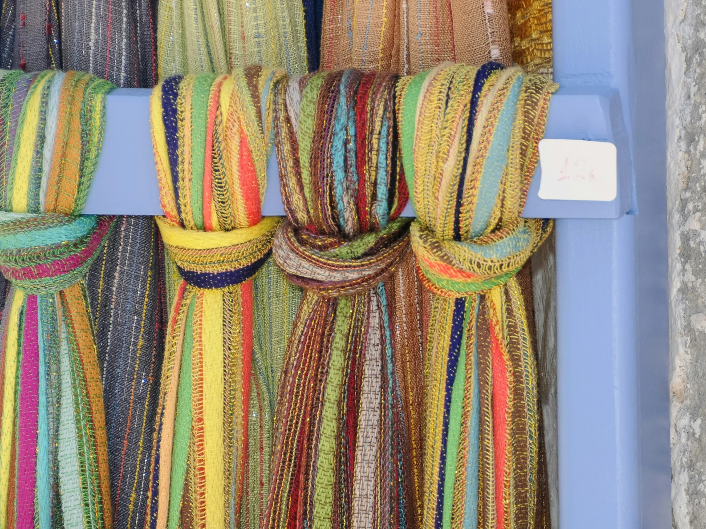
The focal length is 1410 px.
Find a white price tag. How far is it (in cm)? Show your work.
Pixel: (577, 168)
Endpoints: (544, 168), (615, 172)
Apparent size = √((615 − 544)² + (172 − 168)²) = 71 px
Real size ≈ 4.9 cm
Depth = focal length × real size ÷ apparent size = 1410 × 4.9 ÷ 71 = 97.3 cm
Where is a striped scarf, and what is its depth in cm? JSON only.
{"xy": [478, 327], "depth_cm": 101.0}
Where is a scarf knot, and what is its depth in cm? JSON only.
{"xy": [44, 246], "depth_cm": 100.5}
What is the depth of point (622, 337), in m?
0.974
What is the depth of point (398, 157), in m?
0.984
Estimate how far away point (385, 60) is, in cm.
109.4
